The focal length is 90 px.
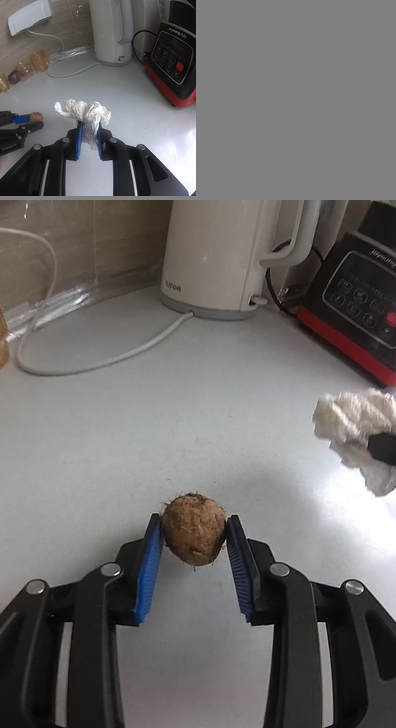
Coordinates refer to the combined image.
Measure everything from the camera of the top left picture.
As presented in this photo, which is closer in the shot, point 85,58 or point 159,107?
point 159,107

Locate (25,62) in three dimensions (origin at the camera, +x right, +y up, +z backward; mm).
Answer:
(-328, 169, -309)

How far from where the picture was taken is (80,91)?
0.822ft

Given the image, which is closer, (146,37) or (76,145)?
(76,145)

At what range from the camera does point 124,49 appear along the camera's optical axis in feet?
0.864

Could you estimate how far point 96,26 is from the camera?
23.8 centimetres

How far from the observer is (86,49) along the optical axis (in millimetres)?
410

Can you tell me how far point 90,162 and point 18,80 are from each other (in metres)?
0.484

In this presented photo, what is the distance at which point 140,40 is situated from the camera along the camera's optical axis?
26.8 cm

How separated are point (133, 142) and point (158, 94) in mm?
156

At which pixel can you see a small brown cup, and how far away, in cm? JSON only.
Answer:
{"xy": [13, 78], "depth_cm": 30.1}

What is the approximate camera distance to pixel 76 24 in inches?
12.19

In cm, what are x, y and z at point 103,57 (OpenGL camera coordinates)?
(2.1, 14.2, -30.4)

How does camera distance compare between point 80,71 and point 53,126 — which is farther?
point 80,71

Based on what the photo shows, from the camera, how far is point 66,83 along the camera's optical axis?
0.911 ft

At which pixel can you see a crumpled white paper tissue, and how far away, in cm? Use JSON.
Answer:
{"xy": [86, 110], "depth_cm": 11.2}

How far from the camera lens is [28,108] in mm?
226

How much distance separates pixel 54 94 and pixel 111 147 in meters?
0.237

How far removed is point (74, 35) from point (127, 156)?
1.494 ft
